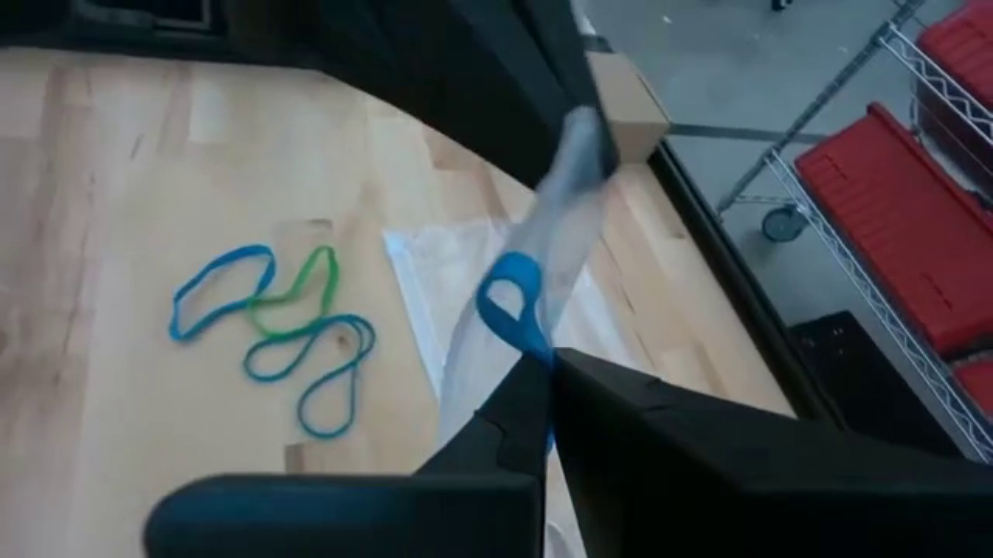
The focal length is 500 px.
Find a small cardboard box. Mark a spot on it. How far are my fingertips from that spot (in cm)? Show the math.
Where the fingertips would meet: at (547, 367), depth ≈ 10.9 cm
Small cardboard box: at (632, 107), depth ≈ 47.1 cm
Ahead = object depth - fingertip depth = 47.1 - 10.9 = 36.2 cm
Right of the fingertips ≈ 11.5 cm
Down from the fingertips ≈ -18.3 cm
Straight-line distance = sqrt(ahead^2 + right^2 + down^2) = sqrt(36.2^2 + 11.5^2 + (-18.3)^2) = 42.2 cm
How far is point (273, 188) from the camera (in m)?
0.360
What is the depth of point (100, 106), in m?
0.356
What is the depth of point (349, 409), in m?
0.288
